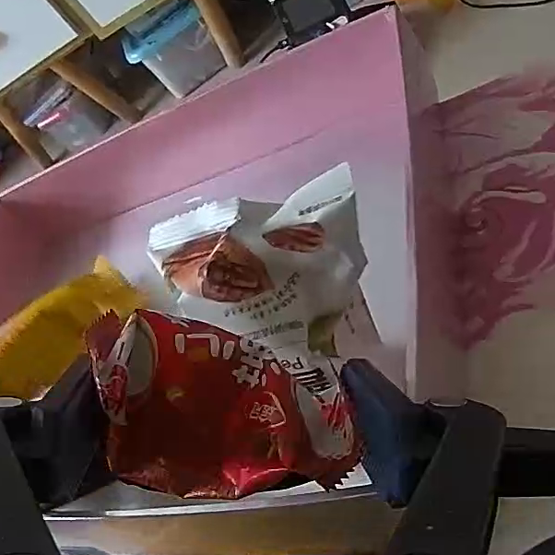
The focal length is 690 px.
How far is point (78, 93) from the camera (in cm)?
122.6
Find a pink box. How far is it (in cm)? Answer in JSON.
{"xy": [353, 95], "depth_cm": 29.1}
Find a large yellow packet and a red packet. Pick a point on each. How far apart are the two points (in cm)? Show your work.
Large yellow packet: at (41, 340), depth ≈ 27.4 cm
Red packet: at (205, 411), depth ≈ 12.1 cm
Difference in the image plane ≈ 7.5 cm
Depth difference = 27.4 - 12.1 = 15.3 cm
Distance = √(difference in the image plane² + depth difference²) = √(7.5² + 15.3²) = 17.0 cm
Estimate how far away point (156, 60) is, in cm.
114.2
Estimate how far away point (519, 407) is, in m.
0.173
